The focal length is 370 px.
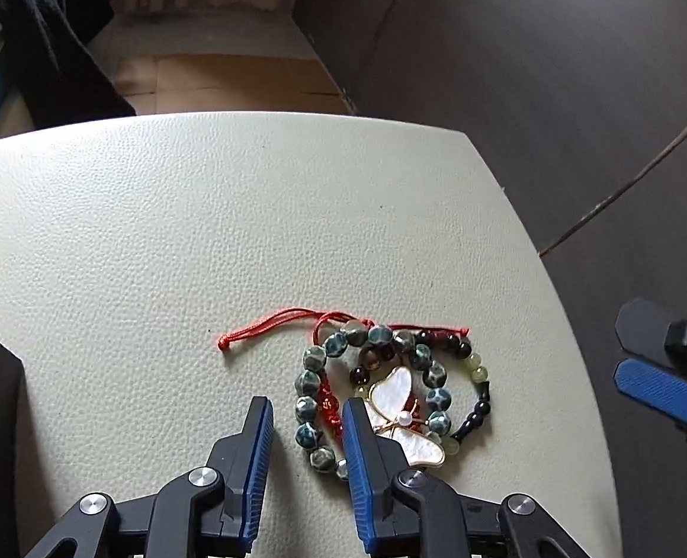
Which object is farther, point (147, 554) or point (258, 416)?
point (258, 416)

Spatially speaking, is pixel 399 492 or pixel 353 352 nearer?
pixel 399 492

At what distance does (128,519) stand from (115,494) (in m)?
0.045

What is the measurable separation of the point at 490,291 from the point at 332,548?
148 millimetres

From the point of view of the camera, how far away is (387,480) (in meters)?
0.074

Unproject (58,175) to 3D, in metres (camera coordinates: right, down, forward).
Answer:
(-0.131, -0.054, 0.128)

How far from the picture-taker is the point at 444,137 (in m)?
0.249

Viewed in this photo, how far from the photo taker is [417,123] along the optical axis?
0.781 meters

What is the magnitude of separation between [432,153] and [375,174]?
0.059 m

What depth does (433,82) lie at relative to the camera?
710 mm

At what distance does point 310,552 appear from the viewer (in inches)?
3.89

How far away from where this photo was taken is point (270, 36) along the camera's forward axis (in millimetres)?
1119

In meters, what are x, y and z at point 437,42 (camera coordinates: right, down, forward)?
(0.221, -0.526, 0.669)

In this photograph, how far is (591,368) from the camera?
47.2 cm

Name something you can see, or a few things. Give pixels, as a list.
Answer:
- green bead bracelet [315,412]

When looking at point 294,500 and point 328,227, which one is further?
point 328,227

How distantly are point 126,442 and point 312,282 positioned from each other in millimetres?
95

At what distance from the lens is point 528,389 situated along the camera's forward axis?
16.7 centimetres
